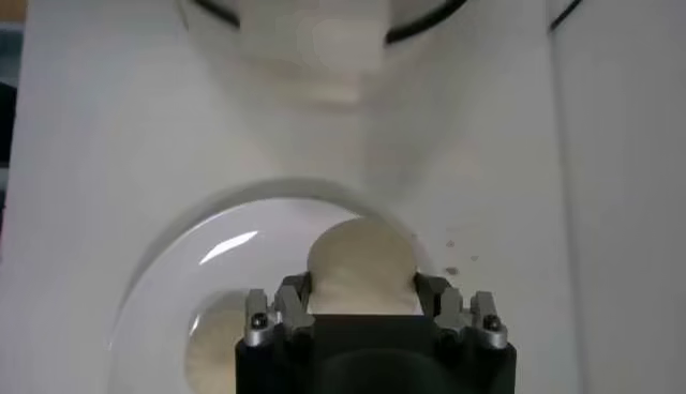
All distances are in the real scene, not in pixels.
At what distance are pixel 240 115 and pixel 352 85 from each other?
139 millimetres

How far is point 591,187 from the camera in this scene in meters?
0.371

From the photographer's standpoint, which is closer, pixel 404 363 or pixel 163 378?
pixel 404 363

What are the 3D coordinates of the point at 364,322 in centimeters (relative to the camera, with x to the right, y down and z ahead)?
(0.8, 5.6, 15.8)

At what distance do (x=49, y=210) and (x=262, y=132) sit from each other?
0.765 ft

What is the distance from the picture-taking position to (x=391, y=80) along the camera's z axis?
44.3 centimetres

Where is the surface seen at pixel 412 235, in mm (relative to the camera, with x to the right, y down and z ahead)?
(78, 44, 422)

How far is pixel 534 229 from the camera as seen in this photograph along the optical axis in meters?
0.447

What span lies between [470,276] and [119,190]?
1.353 feet

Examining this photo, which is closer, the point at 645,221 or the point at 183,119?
the point at 645,221

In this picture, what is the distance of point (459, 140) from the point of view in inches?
17.64

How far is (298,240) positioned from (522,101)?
348 mm

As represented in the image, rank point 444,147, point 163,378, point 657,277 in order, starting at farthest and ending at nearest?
point 444,147 > point 163,378 > point 657,277

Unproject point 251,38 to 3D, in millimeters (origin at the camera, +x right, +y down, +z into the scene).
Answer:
(-111, -187, 407)

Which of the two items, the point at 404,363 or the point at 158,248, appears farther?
the point at 158,248

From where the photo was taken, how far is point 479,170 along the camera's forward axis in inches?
17.61

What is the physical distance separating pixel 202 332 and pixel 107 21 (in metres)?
0.363

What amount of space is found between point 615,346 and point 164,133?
20.31 inches

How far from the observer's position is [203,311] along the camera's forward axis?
37.0 cm

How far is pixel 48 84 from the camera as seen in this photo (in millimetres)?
376

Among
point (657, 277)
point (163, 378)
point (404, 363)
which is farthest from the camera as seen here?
point (163, 378)

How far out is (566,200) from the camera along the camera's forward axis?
1.338ft

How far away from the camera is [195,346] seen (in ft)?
1.199
